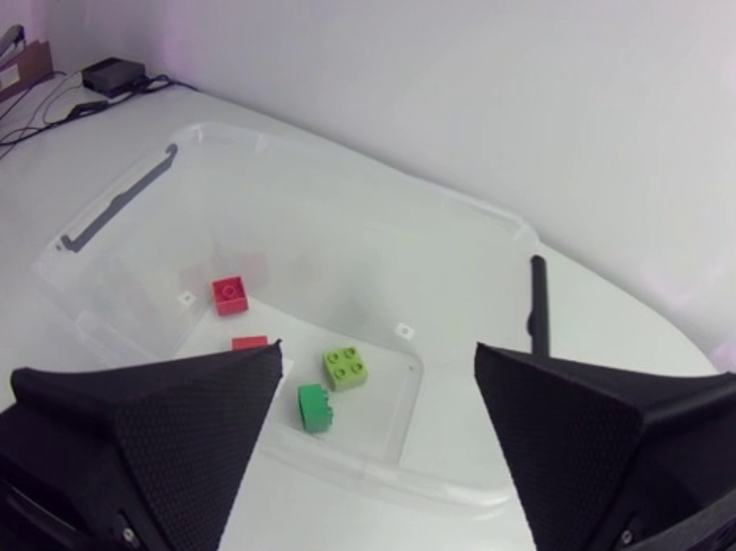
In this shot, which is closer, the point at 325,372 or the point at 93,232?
the point at 93,232

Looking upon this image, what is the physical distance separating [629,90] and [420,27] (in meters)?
0.297

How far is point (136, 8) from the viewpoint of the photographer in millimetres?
620

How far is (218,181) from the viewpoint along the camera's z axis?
27.5 centimetres

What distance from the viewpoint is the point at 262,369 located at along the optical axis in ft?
0.328

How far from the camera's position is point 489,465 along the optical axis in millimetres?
283

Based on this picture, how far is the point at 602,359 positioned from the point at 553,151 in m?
0.289

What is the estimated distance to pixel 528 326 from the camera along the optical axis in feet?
0.558

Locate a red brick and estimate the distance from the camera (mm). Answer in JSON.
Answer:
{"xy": [229, 292], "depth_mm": 346}

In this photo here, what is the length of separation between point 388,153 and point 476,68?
8.38 inches

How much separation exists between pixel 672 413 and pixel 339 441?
11.12 inches

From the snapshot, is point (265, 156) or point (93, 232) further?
point (265, 156)

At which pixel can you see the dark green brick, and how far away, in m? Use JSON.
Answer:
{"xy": [314, 408], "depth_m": 0.266}

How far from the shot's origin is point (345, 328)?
35.3 centimetres

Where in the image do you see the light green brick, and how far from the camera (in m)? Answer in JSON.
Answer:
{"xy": [350, 366], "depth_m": 0.314}

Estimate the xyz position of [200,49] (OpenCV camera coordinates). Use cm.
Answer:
(-37.9, -49.6, 61.9)

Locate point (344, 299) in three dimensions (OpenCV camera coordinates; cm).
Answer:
(-2.2, 2.2, 32.8)

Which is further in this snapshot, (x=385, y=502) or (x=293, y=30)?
(x=293, y=30)

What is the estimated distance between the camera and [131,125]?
56.4cm

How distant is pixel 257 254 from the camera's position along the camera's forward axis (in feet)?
1.053
